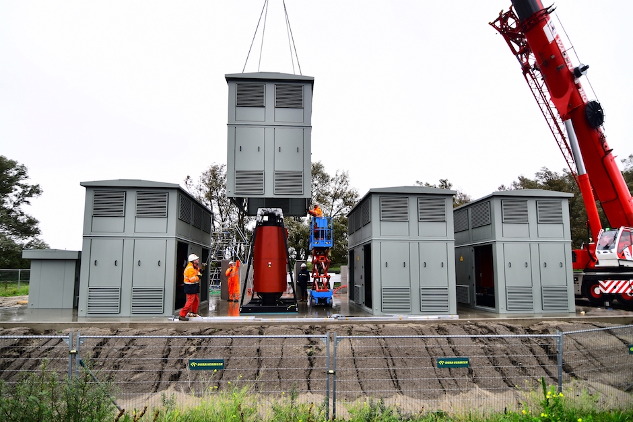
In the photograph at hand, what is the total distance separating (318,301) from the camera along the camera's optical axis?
14.7 meters

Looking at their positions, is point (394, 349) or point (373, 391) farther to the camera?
point (394, 349)

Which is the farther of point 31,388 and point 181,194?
point 181,194

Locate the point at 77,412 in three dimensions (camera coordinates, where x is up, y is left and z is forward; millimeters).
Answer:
(-2088, 2475, 4355)

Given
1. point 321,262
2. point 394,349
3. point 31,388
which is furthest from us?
point 321,262

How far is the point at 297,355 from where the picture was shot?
9.04 m

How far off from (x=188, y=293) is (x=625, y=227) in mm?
15251

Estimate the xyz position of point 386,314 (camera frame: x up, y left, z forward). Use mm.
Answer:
(-3086, -2074, 12500)

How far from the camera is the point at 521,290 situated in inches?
525

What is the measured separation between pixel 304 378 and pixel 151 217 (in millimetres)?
7122

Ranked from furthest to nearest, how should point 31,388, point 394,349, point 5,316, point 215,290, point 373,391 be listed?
point 215,290 > point 5,316 > point 394,349 > point 373,391 > point 31,388

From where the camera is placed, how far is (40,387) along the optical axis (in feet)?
14.9

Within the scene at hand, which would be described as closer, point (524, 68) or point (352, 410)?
point (352, 410)

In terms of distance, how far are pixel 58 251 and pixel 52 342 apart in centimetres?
498

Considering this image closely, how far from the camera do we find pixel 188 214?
550 inches

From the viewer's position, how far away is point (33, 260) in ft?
45.8

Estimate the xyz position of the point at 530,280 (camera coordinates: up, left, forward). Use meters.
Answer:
(-2.22, -6.85, 13.45)

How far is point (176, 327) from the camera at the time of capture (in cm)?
1084

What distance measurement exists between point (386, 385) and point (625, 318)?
29.3 feet

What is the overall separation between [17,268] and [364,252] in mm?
27233

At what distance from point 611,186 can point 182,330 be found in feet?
50.9

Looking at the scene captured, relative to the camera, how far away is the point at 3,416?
4.13m

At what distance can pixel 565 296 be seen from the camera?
44.5ft
